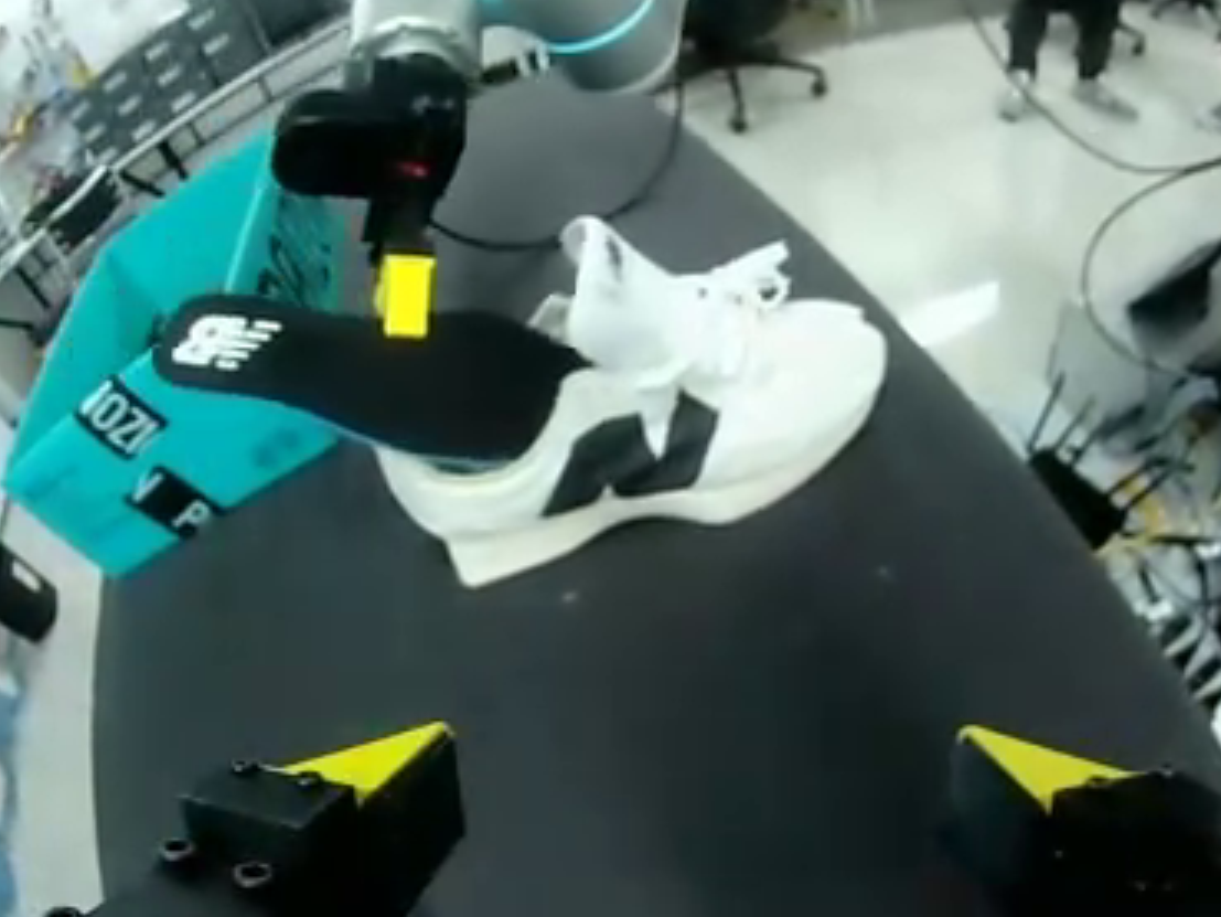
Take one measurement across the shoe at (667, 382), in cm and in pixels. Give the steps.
Real size ≈ 25.3 cm
Opposite edges: (496, 582), (783, 249)
Apparent size = √((783 − 496)² + (582 − 249)²) = 440 px
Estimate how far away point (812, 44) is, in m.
2.555
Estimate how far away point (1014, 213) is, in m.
1.704
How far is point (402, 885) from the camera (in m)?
0.080
